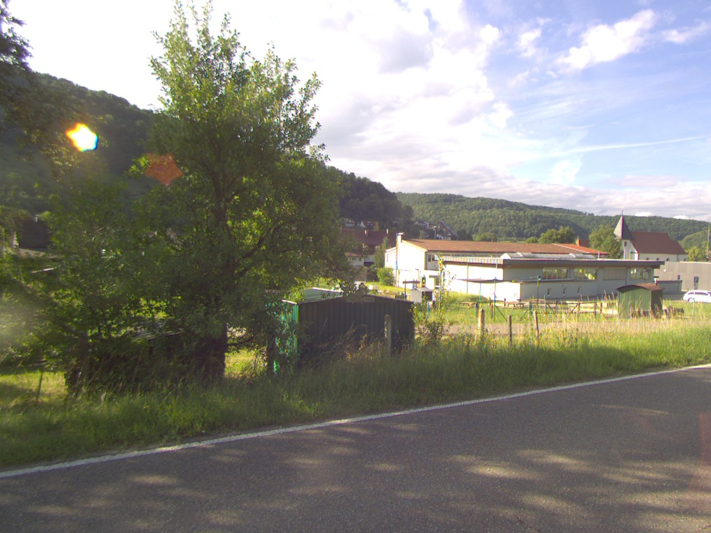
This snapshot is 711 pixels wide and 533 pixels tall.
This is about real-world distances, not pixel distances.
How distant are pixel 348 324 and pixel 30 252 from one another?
5.16 m

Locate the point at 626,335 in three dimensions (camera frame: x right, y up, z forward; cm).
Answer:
(537, -132, 893)

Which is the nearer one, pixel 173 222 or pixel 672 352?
pixel 173 222

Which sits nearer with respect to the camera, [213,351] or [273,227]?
[273,227]

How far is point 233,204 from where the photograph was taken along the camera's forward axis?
646 centimetres

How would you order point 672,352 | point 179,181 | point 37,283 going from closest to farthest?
point 179,181, point 37,283, point 672,352

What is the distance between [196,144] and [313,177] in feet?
6.16

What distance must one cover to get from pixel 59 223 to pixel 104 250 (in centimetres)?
208

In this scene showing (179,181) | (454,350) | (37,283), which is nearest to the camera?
(179,181)

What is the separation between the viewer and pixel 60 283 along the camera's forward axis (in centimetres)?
639

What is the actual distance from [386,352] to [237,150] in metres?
4.39

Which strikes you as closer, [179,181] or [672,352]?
[179,181]

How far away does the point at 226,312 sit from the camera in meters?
6.71

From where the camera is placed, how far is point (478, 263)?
6094 cm

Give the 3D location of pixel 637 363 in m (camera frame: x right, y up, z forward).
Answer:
(4.63, -1.54, 7.41)

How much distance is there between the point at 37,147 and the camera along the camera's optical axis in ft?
25.3

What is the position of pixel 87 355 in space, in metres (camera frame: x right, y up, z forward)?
(-4.19, -1.34, 7.47)

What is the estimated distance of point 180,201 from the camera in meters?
6.15

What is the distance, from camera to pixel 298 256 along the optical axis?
6132 millimetres

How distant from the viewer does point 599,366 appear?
23.1 feet

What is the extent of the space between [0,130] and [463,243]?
75477mm

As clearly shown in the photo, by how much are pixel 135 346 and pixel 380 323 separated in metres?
4.22

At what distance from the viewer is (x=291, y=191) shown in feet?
22.5
